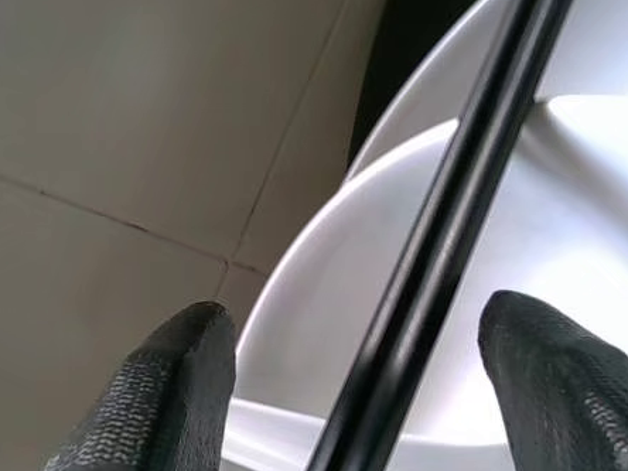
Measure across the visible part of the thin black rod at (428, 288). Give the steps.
True size ≈ 1.2 cm
Edges: (393, 273), (452, 299)
Apparent size = √((452 − 393)² + (299 − 273)²) = 64 px
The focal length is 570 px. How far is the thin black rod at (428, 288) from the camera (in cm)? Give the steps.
Distance = focal length × true size / apparent size = 570 × 1.2 / 64 = 10.7 cm
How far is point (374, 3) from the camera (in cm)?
26.7
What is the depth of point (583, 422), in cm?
6.8
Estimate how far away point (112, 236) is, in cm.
24.3
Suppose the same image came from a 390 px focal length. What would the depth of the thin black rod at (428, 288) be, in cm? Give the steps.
Distance = focal length × true size / apparent size = 390 × 1.2 / 64 = 7.3 cm
